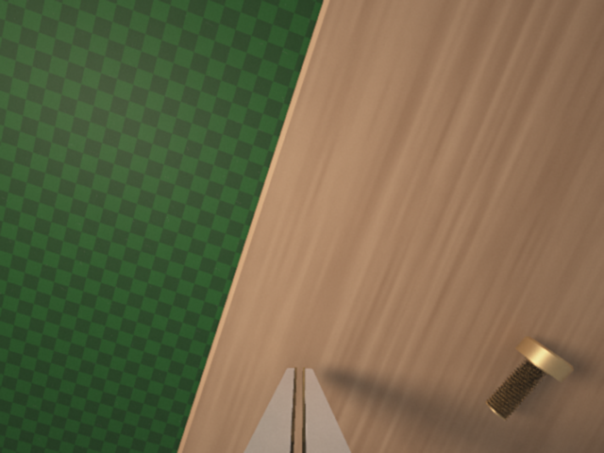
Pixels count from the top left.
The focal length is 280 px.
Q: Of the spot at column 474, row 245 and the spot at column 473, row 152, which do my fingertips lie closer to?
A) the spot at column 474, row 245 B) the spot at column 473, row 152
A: A) the spot at column 474, row 245
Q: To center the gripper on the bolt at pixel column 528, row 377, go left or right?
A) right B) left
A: A) right
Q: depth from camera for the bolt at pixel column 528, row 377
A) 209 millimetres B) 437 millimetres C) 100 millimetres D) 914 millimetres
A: C) 100 millimetres
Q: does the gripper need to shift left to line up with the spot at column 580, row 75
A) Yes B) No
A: B) No
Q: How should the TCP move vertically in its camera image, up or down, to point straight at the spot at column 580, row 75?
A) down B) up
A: B) up
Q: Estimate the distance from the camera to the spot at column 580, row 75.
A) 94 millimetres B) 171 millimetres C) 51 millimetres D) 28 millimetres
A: A) 94 millimetres
